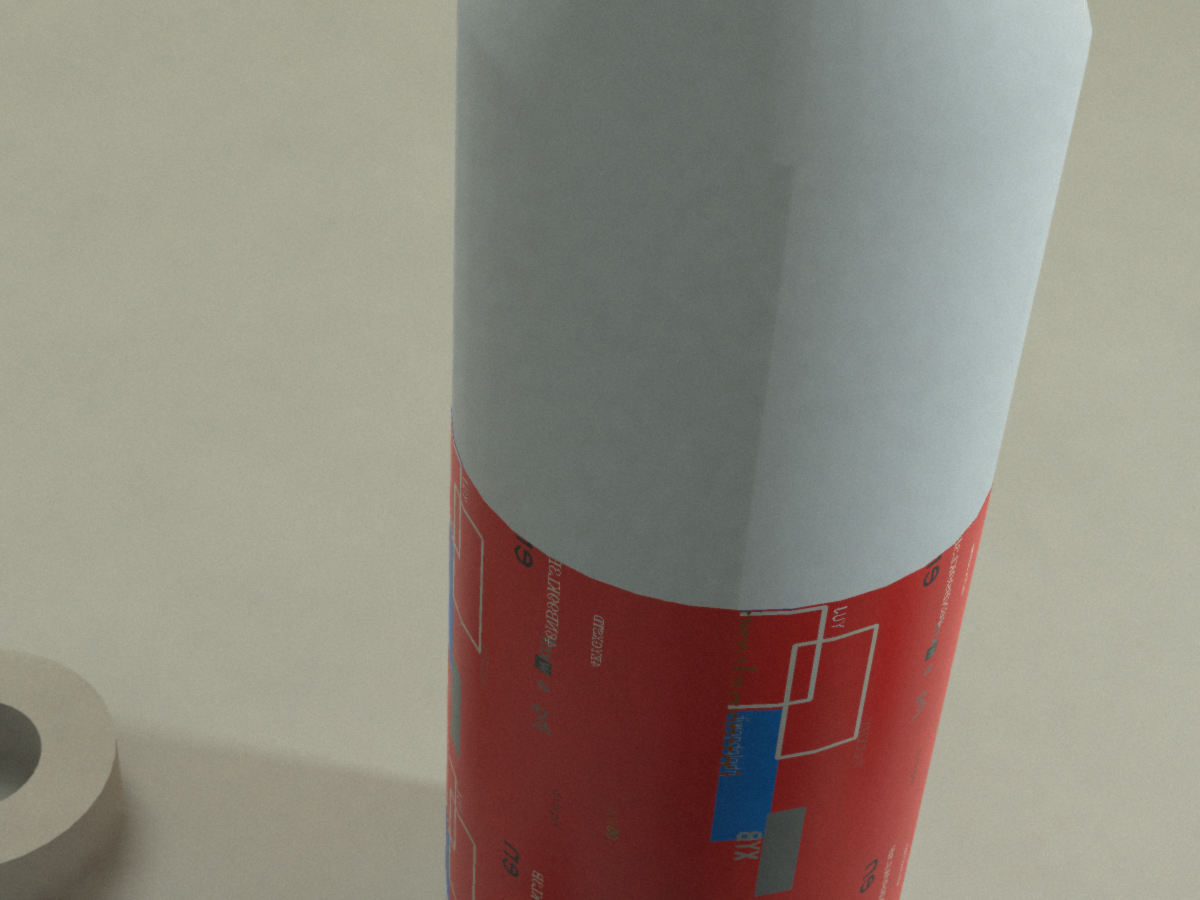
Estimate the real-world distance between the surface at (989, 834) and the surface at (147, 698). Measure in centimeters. Around 19.5 centimeters, point to point.
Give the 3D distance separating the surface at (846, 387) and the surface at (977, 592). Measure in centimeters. Roughly 26.7 centimeters.
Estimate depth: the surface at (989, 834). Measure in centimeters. It's about 49.7 centimeters away.
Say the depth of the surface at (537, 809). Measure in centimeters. 37.0 centimeters.
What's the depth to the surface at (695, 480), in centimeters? 31.0 centimeters, roughly.
